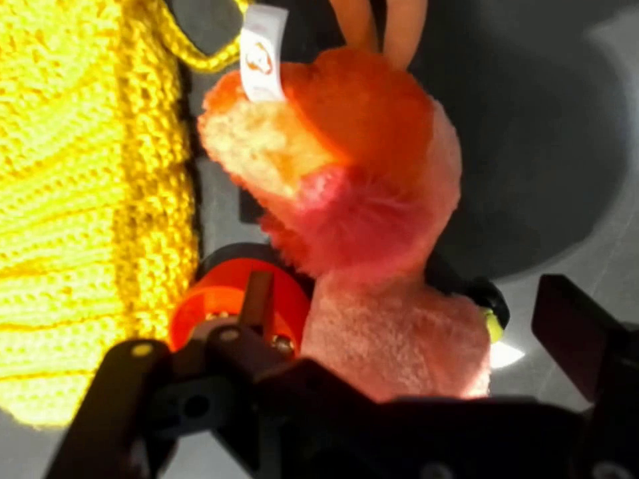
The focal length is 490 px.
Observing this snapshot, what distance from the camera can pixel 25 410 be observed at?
23.6 centimetres

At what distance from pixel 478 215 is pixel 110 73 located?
0.17 metres

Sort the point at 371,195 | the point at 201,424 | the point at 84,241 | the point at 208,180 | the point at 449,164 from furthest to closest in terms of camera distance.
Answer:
the point at 208,180, the point at 84,241, the point at 449,164, the point at 371,195, the point at 201,424

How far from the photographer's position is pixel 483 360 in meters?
0.19

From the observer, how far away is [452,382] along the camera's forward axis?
186mm

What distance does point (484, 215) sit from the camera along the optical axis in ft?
0.76

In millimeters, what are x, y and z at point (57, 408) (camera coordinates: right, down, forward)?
(-125, 81, 233)

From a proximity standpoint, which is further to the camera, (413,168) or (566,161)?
(566,161)

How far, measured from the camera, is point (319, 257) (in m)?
0.19

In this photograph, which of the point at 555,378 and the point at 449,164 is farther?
the point at 555,378

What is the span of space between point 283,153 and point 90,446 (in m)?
0.12

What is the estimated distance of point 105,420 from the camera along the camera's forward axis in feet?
0.28

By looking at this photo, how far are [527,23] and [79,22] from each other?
193 mm

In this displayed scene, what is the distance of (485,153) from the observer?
22.6 centimetres

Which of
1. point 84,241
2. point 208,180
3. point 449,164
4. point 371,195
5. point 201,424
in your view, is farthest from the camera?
point 208,180

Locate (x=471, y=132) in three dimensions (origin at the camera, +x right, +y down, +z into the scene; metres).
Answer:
(0.070, -0.050, 0.225)

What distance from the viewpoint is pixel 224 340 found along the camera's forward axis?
0.366 feet

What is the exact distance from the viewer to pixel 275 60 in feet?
0.54

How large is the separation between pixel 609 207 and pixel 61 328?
0.26m

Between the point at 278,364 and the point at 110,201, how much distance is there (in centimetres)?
14.9

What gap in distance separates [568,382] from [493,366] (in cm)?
3.7

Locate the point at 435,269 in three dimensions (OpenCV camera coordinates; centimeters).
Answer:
(5.7, 1.5, 23.9)

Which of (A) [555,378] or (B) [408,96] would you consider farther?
(A) [555,378]
